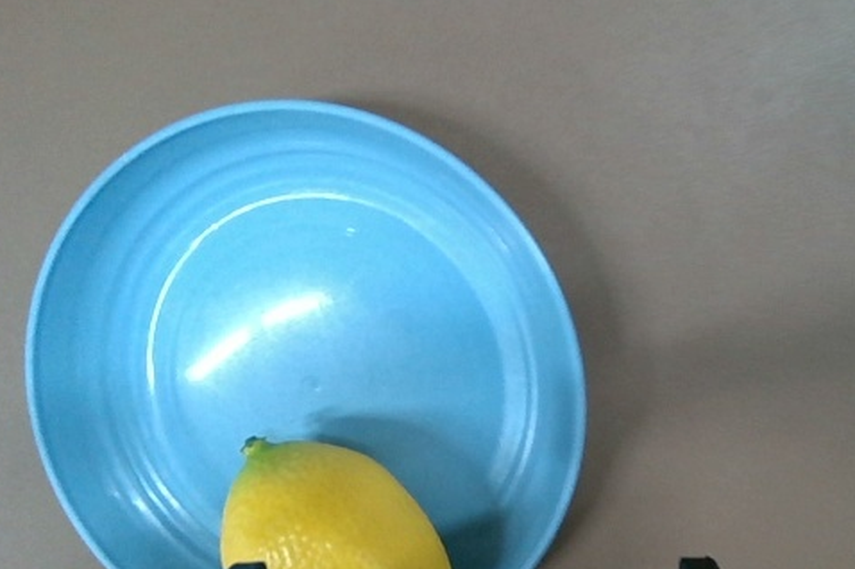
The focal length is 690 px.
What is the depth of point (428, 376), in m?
0.24
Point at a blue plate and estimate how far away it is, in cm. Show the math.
Pixel: (287, 271)
Edges: (28, 347), (581, 383)
Apparent size = √((581 - 28)² + (383 - 347)²) = 554 px
True size ≈ 19.4 cm
Distance = focal length × true size / apparent size = 690 × 19.4 / 554 = 24.2 cm
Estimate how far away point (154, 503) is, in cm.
26.3
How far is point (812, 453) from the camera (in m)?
0.24
